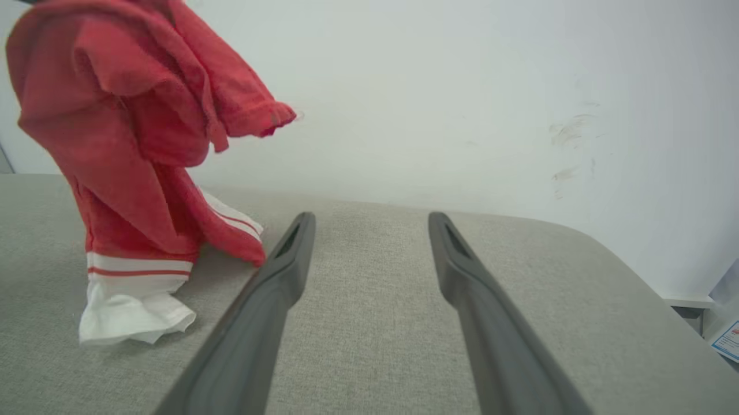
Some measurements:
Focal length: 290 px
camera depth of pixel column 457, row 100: 0.536 m.
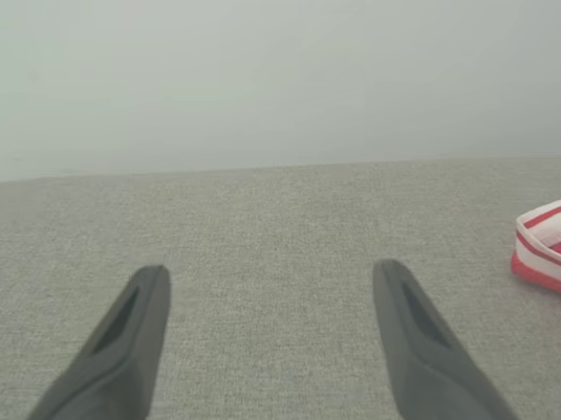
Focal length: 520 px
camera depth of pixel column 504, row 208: 0.345 m.
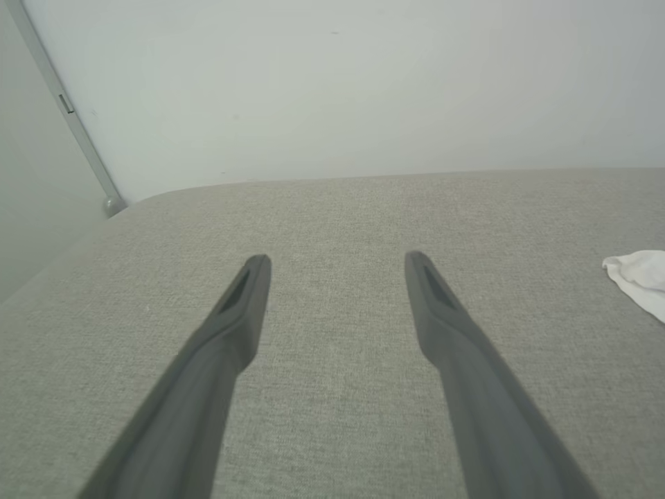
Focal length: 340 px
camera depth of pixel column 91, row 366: 0.238 m.
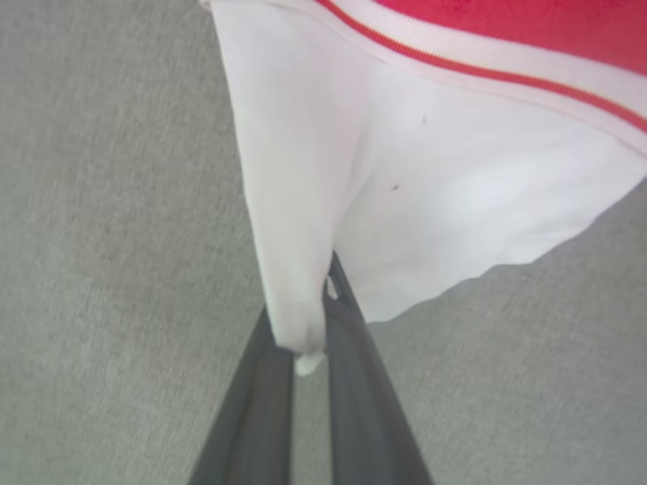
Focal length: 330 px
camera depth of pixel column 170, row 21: 0.126 m.
